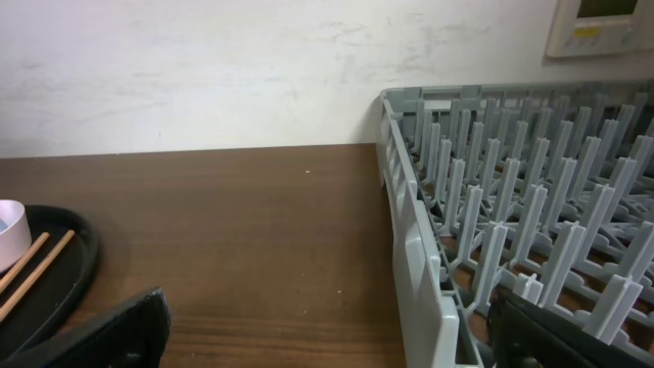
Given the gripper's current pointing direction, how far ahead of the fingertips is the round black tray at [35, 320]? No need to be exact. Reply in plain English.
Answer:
6 inches forward.
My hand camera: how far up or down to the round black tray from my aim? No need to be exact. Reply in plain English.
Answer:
I'd say 7 inches down.
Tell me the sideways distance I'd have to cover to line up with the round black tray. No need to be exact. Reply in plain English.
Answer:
It's 10 inches to the left.
